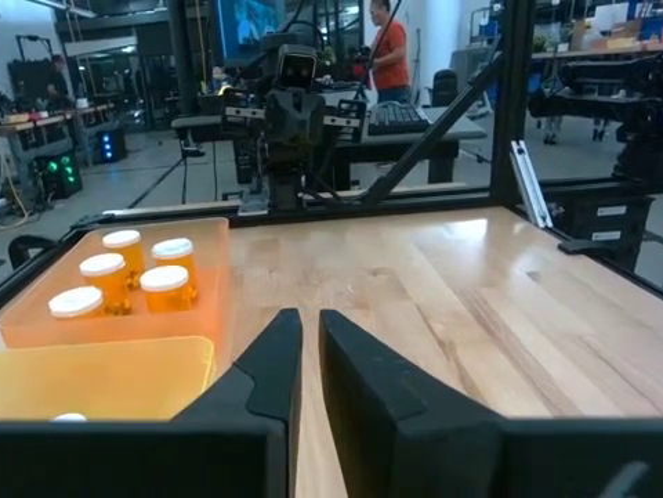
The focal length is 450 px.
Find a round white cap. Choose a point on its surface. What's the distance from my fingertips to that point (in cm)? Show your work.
Where the fingertips would meet: at (311, 331), depth ≈ 11.0 cm
Round white cap: at (102, 264), depth ≈ 47.0 cm
Ahead = object depth − fingertip depth = 47.0 − 11.0 = 36.0 cm
Right of the fingertips ≈ -18.6 cm
Down from the fingertips ≈ -0.7 cm
Distance = √(ahead² + right² + down²) = √(36.0² + (-18.6)² + (-0.7)²) = 40.5 cm
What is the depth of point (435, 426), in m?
0.06
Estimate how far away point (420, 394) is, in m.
0.07
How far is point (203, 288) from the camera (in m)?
0.55
